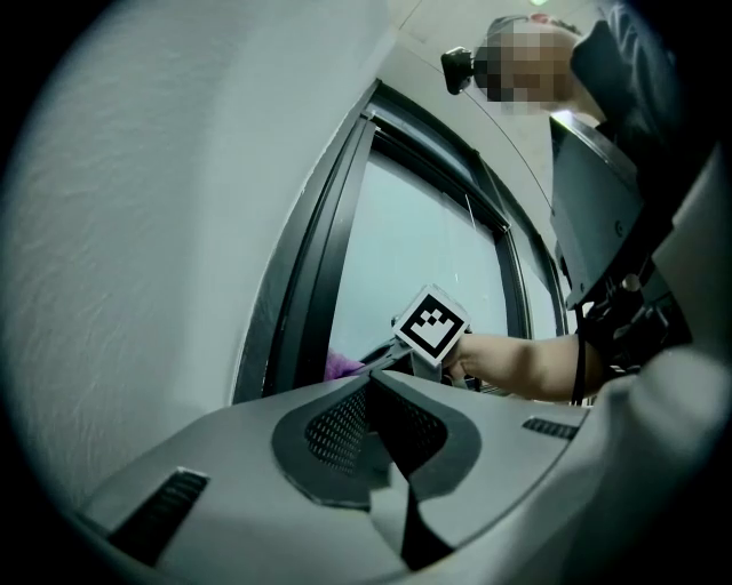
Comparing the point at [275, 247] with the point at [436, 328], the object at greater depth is the point at [275, 247].
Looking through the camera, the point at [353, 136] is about 347 mm away.
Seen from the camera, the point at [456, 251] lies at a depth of 557 mm.
